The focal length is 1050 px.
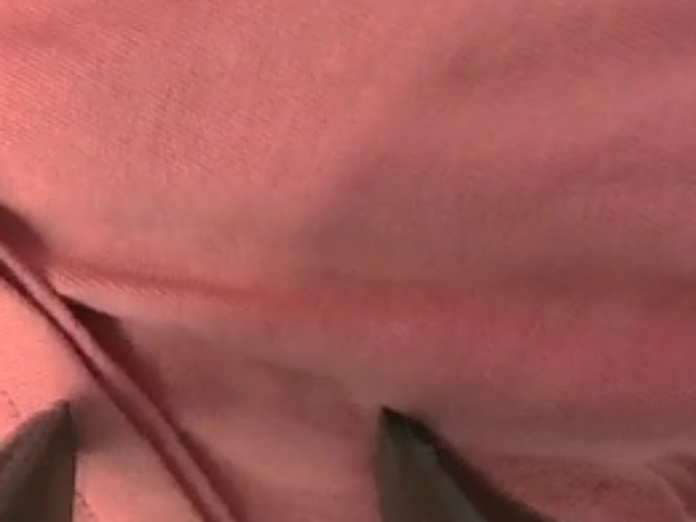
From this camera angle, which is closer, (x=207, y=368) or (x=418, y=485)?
(x=418, y=485)

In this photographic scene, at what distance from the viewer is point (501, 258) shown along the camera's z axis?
0.432 feet

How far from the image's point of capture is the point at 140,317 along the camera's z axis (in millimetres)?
141

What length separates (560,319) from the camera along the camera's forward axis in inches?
5.22

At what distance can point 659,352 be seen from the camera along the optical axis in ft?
0.427

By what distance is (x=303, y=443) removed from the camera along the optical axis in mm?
149

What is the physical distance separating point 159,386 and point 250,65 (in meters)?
0.049

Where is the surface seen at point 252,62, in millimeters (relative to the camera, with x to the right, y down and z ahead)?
(-12, -24, 126)

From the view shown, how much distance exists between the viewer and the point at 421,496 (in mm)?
114

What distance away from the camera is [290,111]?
5.01 inches

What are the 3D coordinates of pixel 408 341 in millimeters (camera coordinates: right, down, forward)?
(7, 10, 136)

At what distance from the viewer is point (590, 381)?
0.133 metres

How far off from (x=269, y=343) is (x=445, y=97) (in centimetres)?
4.0

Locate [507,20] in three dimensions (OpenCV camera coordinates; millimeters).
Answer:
(18, -27, 121)

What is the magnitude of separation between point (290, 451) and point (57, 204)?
0.048 m

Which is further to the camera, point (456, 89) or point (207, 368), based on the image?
point (207, 368)

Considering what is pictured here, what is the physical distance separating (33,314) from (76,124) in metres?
0.028

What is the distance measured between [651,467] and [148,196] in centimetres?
7.3

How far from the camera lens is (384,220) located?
13.1cm
